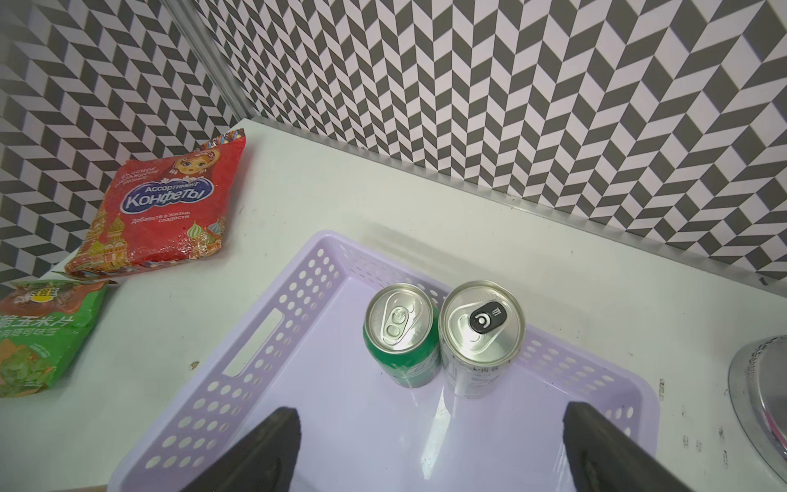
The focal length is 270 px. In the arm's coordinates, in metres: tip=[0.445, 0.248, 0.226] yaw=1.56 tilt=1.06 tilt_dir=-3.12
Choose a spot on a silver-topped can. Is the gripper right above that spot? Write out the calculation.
Silver-topped can: pixel (482, 318)
Going straight down, the gripper lands at: (431, 443)
Gap right in the image ~ 0.039 m
Gap up in the image ~ 0.060 m
Image right, in the arm's axes = (cos(yaw), sin(yaw)) = (cos(1.56), sin(1.56)) = (0.011, 1.000)
Image up, in the arm's axes = (-sin(yaw), cos(yaw)) = (-1.000, 0.011)
Move = gap right * image right + gap up * image up = 0.039 * (0.011, 1.000) + 0.060 * (-1.000, 0.011) = (-0.060, 0.040) m
Target = tip + move = (0.445, 0.248) + (-0.060, 0.040) = (0.385, 0.288) m
Distance to move = sqrt((-0.060)**2 + 0.040**2) = 0.072 m
Lined up (within 0.02 m)? 0.072 >= 0.02, so no
